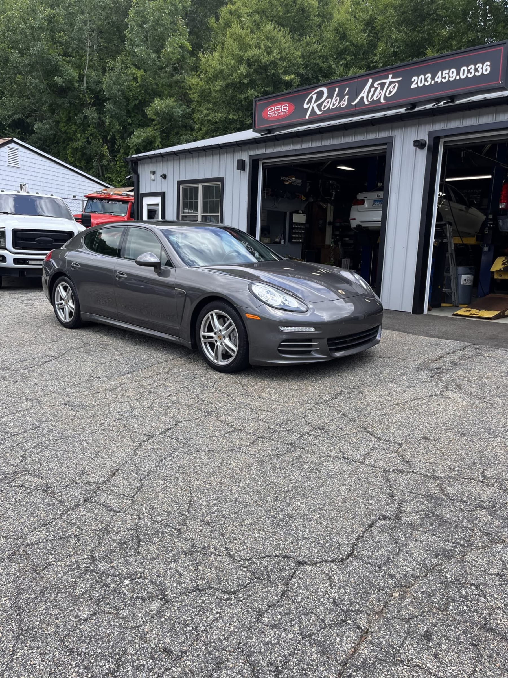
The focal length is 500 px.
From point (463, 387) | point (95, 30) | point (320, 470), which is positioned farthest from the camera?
point (95, 30)

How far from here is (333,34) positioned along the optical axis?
26.2 metres

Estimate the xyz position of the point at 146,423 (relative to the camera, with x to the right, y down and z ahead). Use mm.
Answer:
(-768, 604, 3578)

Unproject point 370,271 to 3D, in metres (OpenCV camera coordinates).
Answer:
(3.15, -1.84, 13.51)

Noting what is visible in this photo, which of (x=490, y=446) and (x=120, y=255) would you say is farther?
(x=120, y=255)

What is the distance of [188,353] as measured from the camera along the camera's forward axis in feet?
18.0

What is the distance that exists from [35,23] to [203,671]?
39.8m

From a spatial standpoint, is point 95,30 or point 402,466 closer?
point 402,466

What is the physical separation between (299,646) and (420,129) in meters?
8.41

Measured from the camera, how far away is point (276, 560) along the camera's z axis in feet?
6.91

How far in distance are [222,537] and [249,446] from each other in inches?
38.5

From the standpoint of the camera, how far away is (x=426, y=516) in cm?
243

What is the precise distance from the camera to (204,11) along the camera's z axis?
35531 mm

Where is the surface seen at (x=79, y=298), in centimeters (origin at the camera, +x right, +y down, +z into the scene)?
(-218, -51, 623)

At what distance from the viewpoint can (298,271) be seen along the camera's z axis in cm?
522

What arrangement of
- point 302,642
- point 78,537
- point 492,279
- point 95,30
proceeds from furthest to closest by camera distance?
point 95,30 > point 492,279 > point 78,537 > point 302,642

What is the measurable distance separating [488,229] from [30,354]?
9.22 metres

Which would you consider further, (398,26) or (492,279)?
(398,26)

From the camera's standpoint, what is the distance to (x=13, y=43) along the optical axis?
33.1 m

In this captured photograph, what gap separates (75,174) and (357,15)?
1678cm

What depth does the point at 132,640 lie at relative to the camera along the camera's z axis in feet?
5.59

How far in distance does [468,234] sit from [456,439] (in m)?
10.4

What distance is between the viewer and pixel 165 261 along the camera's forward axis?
5.32m
